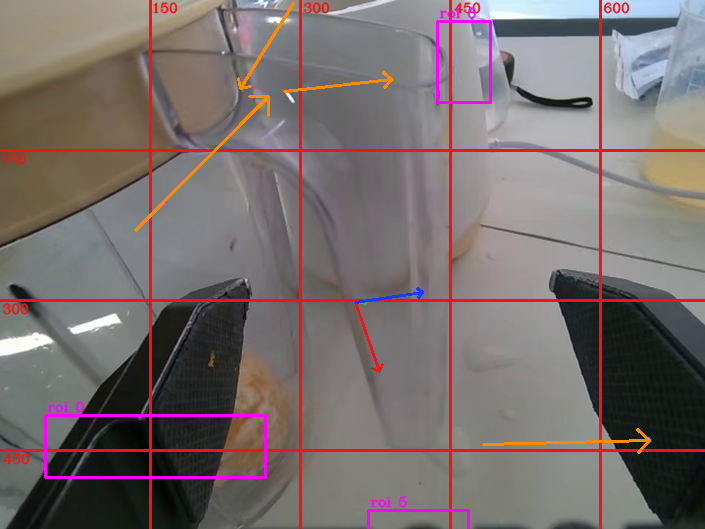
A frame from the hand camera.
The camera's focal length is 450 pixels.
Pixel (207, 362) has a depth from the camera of 7.5 cm.
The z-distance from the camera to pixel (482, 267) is 26.5 cm.
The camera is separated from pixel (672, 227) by 26.2 cm.
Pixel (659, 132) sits 29.0 cm from the camera.
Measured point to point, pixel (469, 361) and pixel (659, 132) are 20.7 cm apart.
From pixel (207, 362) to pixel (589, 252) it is 24.8 cm.
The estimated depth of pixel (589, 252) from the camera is 26.1 cm.
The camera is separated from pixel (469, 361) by 21.9 cm.
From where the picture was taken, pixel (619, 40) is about 44.6 cm away.
